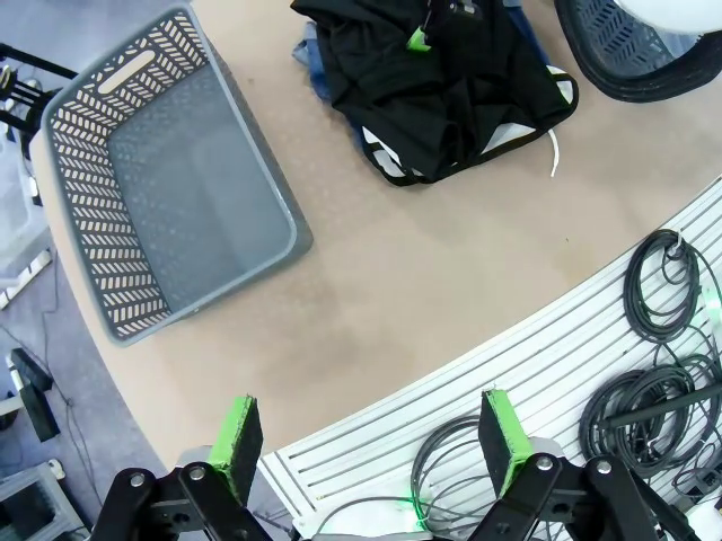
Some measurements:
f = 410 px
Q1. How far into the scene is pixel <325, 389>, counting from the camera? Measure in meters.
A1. It's 0.459 meters away.

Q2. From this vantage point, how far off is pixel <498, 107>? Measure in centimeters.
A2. 36.6 centimeters or so.

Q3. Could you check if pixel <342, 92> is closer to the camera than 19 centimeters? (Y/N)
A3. N

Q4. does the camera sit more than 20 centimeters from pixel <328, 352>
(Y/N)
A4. Y

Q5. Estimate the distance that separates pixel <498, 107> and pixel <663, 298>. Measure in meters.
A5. Estimated: 0.464 meters.

